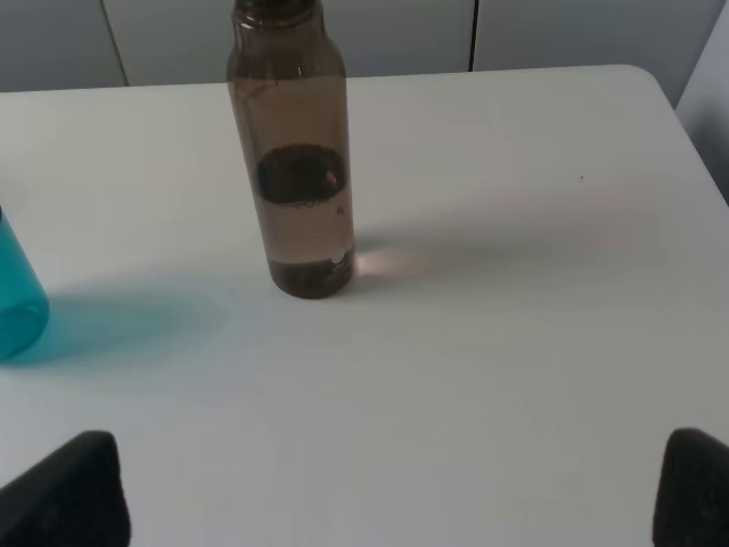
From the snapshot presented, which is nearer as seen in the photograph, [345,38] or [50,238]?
[50,238]

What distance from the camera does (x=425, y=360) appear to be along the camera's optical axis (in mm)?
448

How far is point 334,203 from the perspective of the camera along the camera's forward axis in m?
0.432

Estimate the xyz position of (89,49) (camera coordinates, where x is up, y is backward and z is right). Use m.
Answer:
(0.243, -0.752, -0.298)

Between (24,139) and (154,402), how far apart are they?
12.29 inches

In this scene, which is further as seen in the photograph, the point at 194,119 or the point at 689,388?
the point at 194,119

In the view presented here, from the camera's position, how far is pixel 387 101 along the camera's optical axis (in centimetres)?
64.3

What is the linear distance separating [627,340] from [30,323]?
38.9 centimetres

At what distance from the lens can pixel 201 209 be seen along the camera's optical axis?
549 millimetres

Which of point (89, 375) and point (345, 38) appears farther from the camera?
point (345, 38)

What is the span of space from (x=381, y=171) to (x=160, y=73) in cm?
34.2

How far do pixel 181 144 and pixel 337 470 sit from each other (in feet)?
1.109

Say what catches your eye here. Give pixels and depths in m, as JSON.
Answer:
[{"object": "white table", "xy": [513, 343], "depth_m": 0.457}, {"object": "bottle", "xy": [294, 171], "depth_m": 0.402}]

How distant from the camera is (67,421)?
0.423 m

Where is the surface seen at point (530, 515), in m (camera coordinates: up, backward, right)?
(-0.131, -0.381, 0.089)

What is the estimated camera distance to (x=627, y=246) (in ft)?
1.693

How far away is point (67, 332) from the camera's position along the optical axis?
468 mm

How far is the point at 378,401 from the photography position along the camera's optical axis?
1.404 feet
